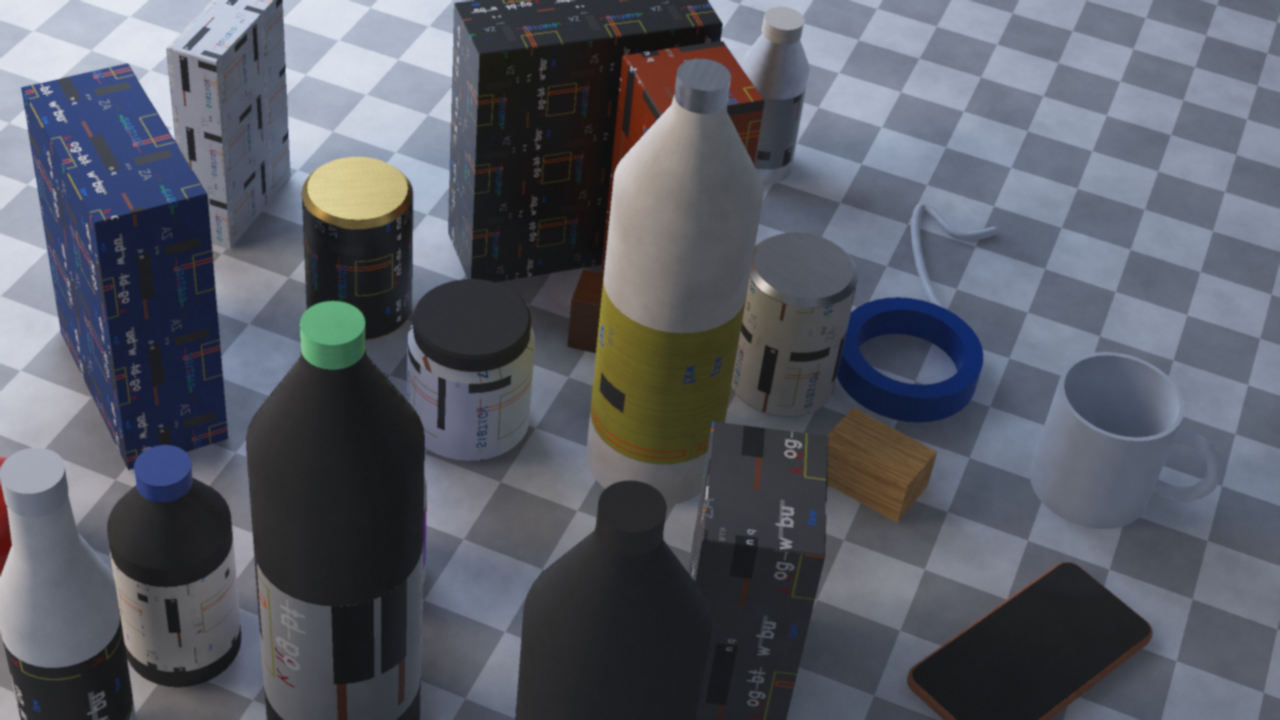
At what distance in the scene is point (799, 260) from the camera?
128.0 cm

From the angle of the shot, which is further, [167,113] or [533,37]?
[167,113]

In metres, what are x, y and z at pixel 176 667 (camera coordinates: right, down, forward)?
(-0.266, 0.176, 1.112)

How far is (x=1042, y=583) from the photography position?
1.231 m

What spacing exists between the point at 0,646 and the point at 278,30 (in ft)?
1.567

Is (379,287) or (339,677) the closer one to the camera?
(339,677)

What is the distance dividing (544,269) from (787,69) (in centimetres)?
23.6

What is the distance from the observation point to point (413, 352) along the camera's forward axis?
1.231 meters

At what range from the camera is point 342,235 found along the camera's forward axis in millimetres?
1275

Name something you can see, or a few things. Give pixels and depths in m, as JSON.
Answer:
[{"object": "box", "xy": [129, 259], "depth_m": 1.128}]

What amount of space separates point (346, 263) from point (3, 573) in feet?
1.245

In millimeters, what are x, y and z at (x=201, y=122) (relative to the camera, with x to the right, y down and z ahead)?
(-300, -163, 1328)

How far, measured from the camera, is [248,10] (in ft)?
4.375

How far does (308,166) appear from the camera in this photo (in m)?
1.478

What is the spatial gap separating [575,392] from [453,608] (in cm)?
20.6

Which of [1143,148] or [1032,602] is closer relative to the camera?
[1032,602]

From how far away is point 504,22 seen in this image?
4.211 ft

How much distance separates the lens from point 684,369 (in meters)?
1.175
